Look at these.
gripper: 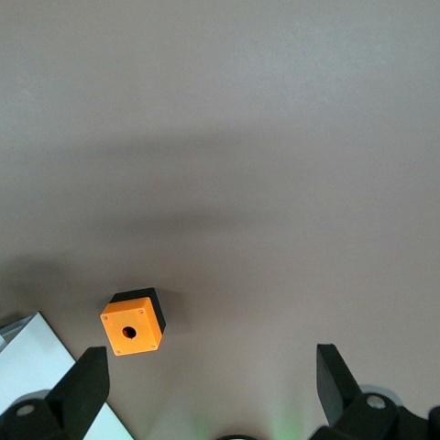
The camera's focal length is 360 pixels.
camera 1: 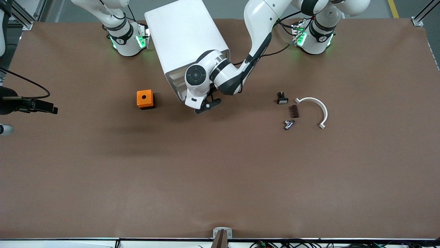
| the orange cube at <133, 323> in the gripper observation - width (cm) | 9 |
